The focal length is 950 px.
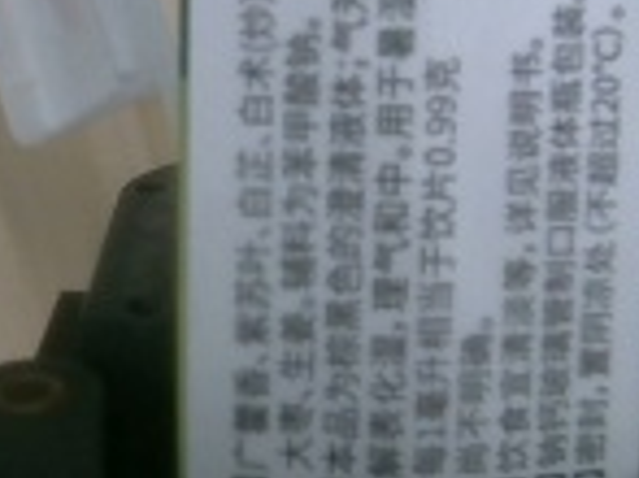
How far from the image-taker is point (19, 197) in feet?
0.876

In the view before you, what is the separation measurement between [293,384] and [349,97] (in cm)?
2.1

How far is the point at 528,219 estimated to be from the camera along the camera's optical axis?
0.068 m

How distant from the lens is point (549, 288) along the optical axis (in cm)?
6.9

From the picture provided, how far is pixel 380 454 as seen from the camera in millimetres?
69

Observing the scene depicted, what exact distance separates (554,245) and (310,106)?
20 millimetres

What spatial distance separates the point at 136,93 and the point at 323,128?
0.410 ft

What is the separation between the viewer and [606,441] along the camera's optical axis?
7.2cm

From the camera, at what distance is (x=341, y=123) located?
0.066 meters

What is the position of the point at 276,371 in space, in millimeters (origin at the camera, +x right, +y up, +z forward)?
(-3, -9, 68)

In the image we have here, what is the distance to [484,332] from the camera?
6.9cm

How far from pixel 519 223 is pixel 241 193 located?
0.020 meters

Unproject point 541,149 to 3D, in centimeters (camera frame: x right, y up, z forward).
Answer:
(1.5, 0.6, 6.7)

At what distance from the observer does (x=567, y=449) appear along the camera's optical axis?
2.80 inches

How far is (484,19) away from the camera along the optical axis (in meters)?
0.065

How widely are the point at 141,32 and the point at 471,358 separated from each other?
0.122 metres

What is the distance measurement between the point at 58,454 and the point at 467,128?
0.037m

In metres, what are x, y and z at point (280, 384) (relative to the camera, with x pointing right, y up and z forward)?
(-0.003, -0.010, 0.068)
